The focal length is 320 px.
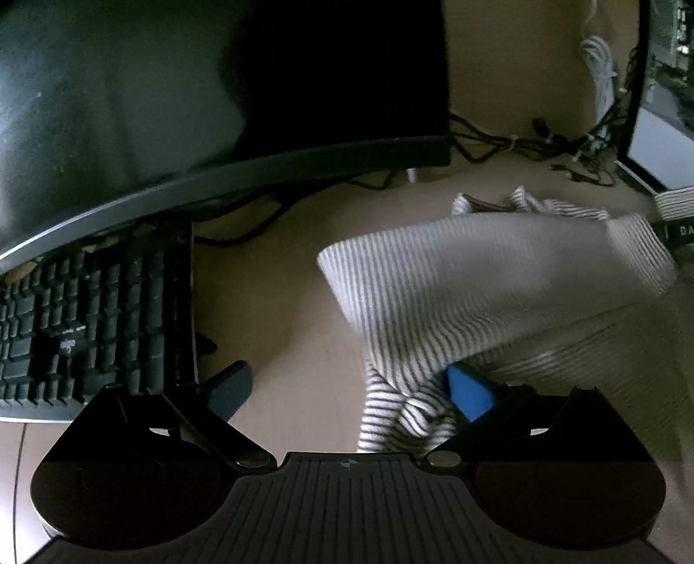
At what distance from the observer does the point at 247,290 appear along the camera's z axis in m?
0.210

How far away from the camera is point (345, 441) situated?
0.148 m

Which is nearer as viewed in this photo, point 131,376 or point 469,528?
point 469,528

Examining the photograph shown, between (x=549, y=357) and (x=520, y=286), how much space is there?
0.046 metres

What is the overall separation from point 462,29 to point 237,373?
0.400 metres

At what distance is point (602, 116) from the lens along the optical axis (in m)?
0.334

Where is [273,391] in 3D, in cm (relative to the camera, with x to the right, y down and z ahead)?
(-3.8, 5.2, 16.4)

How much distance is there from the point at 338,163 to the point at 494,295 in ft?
0.379

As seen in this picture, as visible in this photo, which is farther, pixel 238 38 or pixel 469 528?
pixel 238 38

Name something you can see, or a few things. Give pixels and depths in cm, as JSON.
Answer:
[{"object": "curved monitor", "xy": [217, 109], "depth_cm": 16.5}, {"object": "black keyboard", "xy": [87, 321], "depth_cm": 16.1}]

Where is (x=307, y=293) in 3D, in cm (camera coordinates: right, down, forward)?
(-2.6, 0.1, 21.2)

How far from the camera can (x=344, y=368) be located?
0.176 m

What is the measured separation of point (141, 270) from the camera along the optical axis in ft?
0.593

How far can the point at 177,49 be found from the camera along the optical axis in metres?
0.135

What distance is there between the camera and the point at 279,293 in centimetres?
21.0

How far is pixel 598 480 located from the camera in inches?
1.73

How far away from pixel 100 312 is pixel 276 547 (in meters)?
0.191

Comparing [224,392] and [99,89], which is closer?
[224,392]
